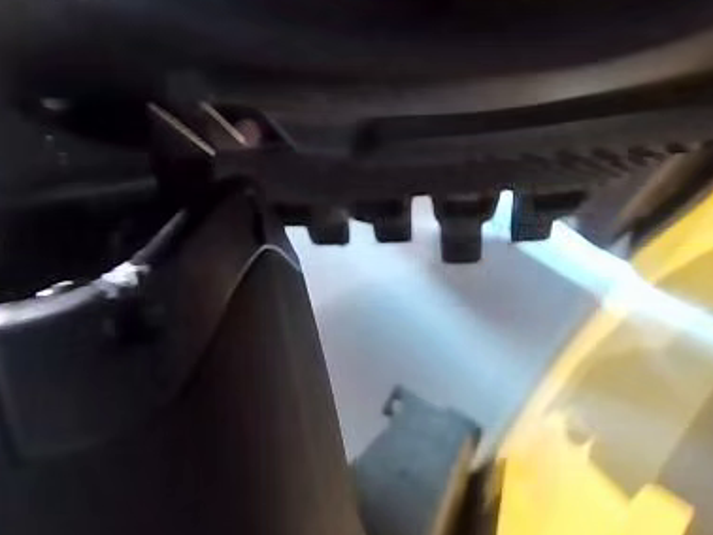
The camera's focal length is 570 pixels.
Query: Tell me how far into the scene the spot at (272, 127) sits, measured from the camera. Answer in centimeters. Leave out the unit.
Result: 7.2
Query: Give me the range from the camera to the spot at (112, 422). Answer in centimeters. Leave out the unit.
Result: 5.1
Query: Distance from the spot at (642, 83) to the spot at (112, 422) (centimeters)? Leave out the unit.
Result: 6.6
Query: Can you tell how far the spot at (642, 83) is from the camera (centimeters)? Leave out the unit.
Result: 6.5
Query: Find the distance between the spot at (153, 31) and the camera. Answer in centimeters. Leave out the unit.
Result: 5.9
Query: Is the gap between the camera and the spot at (568, 63) smaller than 4 cm?
Result: no
